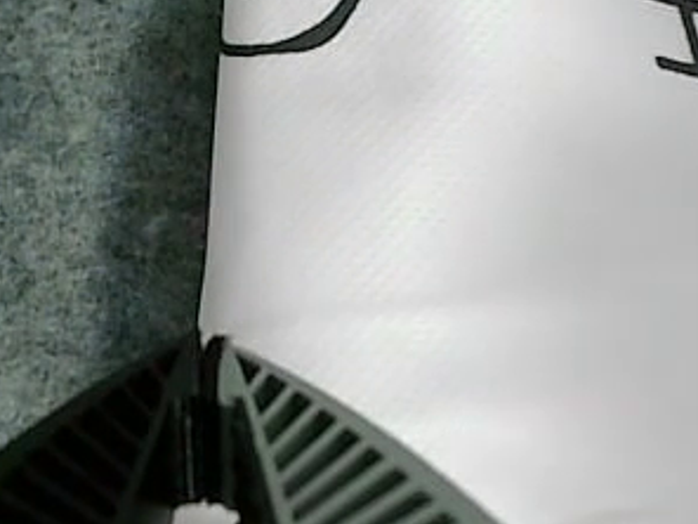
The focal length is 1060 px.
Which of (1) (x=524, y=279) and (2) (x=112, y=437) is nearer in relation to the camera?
(2) (x=112, y=437)

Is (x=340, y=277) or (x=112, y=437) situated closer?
(x=112, y=437)

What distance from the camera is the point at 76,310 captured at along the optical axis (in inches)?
6.56

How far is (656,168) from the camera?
0.176 meters

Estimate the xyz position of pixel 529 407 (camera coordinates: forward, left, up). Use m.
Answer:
(0.169, -0.028, -0.022)

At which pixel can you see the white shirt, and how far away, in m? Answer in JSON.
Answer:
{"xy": [545, 232], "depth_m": 0.170}

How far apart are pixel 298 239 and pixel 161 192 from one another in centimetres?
2.6

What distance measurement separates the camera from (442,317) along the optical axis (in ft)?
0.540

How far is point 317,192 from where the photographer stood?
16.1 centimetres

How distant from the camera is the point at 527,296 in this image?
6.65 inches

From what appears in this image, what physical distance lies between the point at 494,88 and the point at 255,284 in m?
0.048

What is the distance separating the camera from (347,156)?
6.40 inches

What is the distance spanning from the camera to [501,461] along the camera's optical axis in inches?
6.59

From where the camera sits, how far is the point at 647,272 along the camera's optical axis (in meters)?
0.176

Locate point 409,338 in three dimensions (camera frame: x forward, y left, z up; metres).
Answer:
(0.163, -0.009, -0.012)
